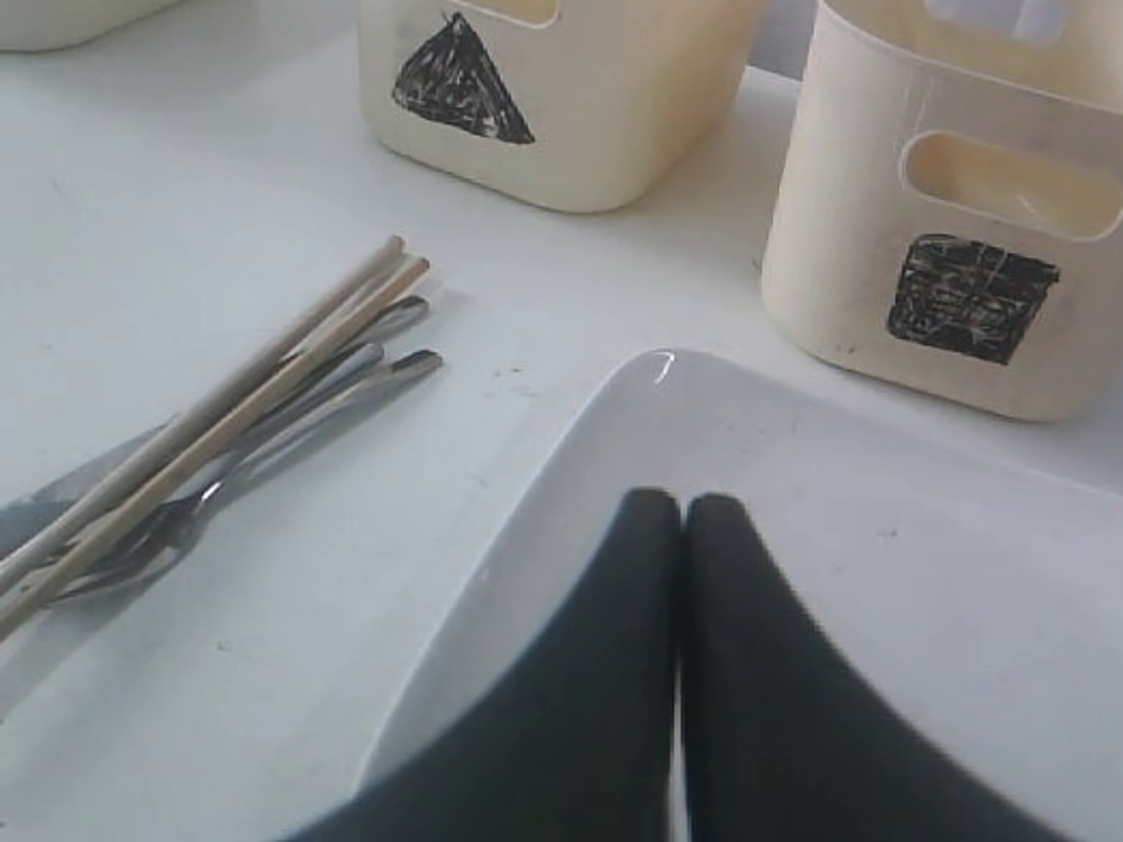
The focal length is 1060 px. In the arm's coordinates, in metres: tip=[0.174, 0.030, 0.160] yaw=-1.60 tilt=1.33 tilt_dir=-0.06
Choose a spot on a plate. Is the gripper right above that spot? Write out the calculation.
Plate: pixel (1031, 628)
Spot straight below the gripper: below the image
Gap right in the image ≈ 0.145 m
Gap up in the image ≈ 0.149 m
Image right, in the arm's axes = (cos(yaw), sin(yaw)) = (cos(-1.60), sin(-1.60)) = (-0.029, -1.000)
Image up, in the arm's axes = (-sin(yaw), cos(yaw)) = (1.000, -0.029)
Move = gap right × image right + gap up × image up = 0.145 × (-0.029, -1.000) + 0.149 × (1.000, -0.029) = (0.145, -0.149) m
Goal = tip + move = (0.174, 0.030) + (0.145, -0.149) = (0.319, -0.119) m
Length of the move = √(0.145² + (-0.149)²) = 0.208 m
Lined up (within 0.02 m)? 0.208 ≥ 0.02, so no
